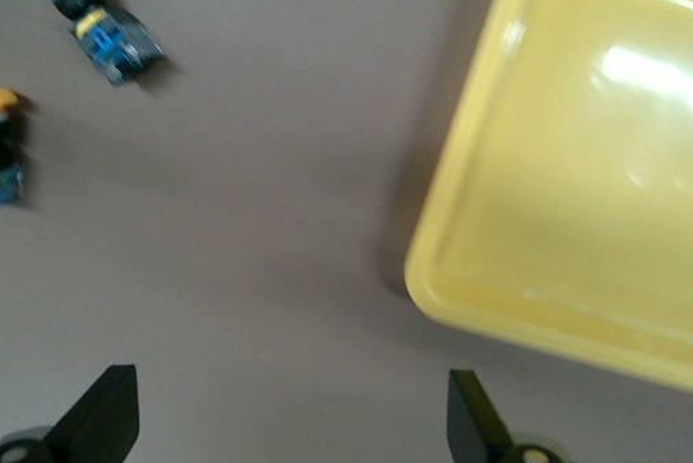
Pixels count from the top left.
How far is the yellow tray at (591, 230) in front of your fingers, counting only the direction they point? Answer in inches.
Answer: 8.0 inches
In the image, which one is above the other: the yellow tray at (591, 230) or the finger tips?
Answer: The yellow tray at (591, 230)
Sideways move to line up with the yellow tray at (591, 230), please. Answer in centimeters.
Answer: Right 19.3 centimeters
